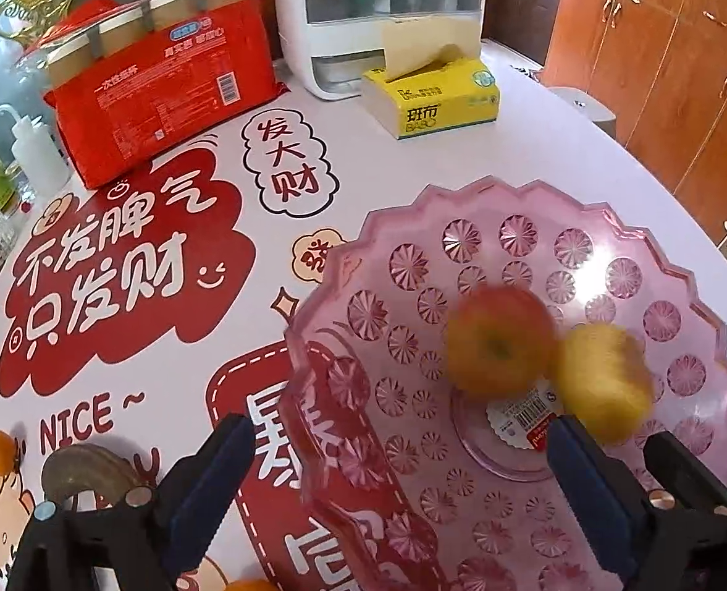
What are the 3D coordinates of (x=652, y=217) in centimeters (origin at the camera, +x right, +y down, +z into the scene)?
(30.8, -8.9, 31.6)

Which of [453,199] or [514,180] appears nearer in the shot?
[453,199]

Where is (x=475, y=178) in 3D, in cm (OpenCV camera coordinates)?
(10.8, -11.6, 34.9)

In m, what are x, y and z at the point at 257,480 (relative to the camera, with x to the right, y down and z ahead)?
(-0.067, 0.112, 0.208)

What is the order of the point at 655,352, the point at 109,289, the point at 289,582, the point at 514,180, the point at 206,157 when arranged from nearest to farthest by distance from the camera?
the point at 289,582
the point at 655,352
the point at 109,289
the point at 514,180
the point at 206,157

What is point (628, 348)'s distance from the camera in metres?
0.17

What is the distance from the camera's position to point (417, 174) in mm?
353

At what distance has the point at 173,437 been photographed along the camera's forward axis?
223mm

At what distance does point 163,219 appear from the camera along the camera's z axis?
1.123 ft

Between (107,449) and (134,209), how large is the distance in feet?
0.87

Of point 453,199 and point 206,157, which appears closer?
point 453,199

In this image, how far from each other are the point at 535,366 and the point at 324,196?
238 mm

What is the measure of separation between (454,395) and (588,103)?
1.40 m

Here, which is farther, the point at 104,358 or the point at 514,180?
the point at 514,180

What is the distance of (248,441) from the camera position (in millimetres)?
107

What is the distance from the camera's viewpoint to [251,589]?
0.485 ft

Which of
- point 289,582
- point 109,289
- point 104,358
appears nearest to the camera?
point 289,582

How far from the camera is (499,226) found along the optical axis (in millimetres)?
247

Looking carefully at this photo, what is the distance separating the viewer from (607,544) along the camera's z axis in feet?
0.19

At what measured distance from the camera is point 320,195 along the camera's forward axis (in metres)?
0.34

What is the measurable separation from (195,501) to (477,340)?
153 mm

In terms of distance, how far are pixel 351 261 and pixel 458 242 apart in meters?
0.08

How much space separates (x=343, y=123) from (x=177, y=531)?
432 mm
